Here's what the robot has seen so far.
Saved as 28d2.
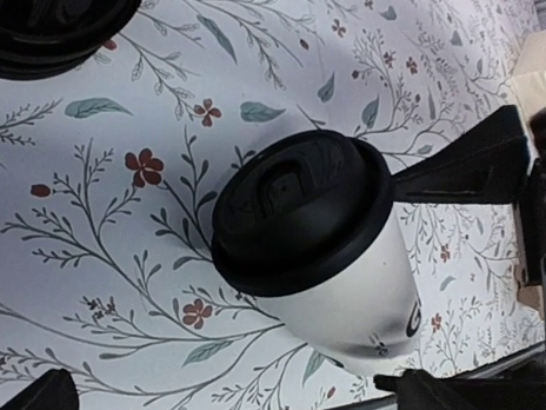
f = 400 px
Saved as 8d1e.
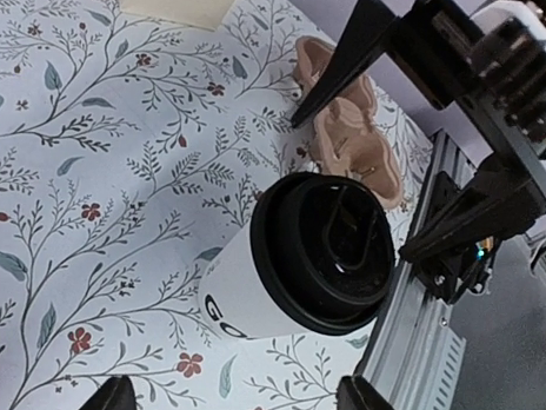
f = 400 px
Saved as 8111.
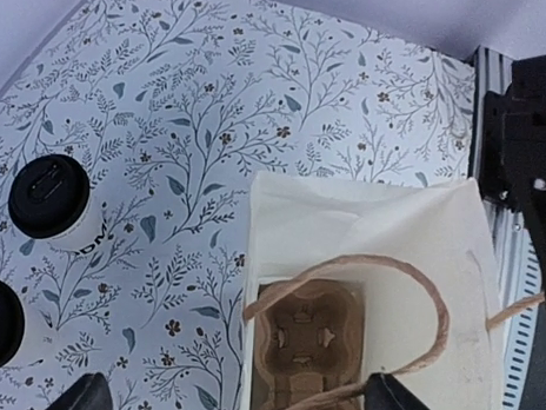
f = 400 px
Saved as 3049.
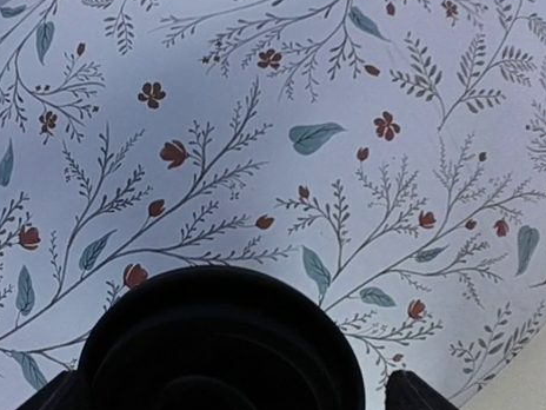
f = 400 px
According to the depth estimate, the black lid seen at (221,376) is 10.1 cm from the camera.
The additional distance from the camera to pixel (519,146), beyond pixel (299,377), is 13.4 cm.
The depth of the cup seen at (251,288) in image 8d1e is 19.5 cm.
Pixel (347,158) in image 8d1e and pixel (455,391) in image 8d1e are 28.0 cm apart.
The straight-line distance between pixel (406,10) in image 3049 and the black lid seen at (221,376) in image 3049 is 24.8 cm.
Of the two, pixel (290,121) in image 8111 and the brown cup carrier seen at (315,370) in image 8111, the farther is pixel (290,121) in image 8111.
